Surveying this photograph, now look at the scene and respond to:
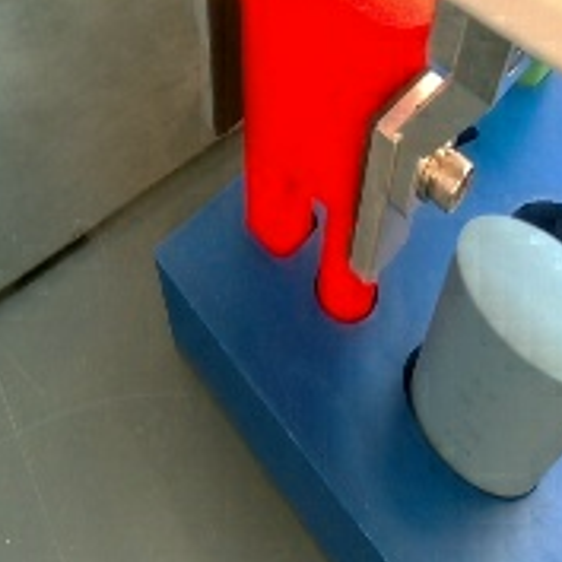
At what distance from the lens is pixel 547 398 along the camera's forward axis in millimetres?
111

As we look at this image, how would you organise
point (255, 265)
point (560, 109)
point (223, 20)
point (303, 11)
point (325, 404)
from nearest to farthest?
point (303, 11) < point (223, 20) < point (325, 404) < point (255, 265) < point (560, 109)

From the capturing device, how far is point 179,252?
0.183 m

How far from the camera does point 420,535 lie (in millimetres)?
138

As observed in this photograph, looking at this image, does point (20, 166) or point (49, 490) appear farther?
point (20, 166)

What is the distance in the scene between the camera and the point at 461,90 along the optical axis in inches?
3.75

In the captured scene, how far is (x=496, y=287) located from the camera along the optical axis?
116 millimetres

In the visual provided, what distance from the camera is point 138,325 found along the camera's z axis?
227mm

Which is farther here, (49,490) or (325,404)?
(49,490)

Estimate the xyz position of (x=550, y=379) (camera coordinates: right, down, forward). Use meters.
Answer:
(0.057, 0.016, 0.107)

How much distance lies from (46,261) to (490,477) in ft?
0.686

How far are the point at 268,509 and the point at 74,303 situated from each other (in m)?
0.117

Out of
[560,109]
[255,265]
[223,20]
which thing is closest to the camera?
[223,20]

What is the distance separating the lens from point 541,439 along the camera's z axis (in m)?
0.120

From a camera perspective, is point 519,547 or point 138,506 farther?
point 138,506

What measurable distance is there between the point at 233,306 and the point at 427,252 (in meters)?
0.071

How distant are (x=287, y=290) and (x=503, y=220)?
74 millimetres

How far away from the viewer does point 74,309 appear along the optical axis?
0.230 meters

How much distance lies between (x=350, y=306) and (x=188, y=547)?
3.57 inches

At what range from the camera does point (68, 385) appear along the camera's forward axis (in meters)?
0.213

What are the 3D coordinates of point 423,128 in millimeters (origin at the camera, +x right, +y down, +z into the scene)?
(30, -24, 103)

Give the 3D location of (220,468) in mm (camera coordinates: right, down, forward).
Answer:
(-24, 56, 197)

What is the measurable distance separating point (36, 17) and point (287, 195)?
0.504 ft
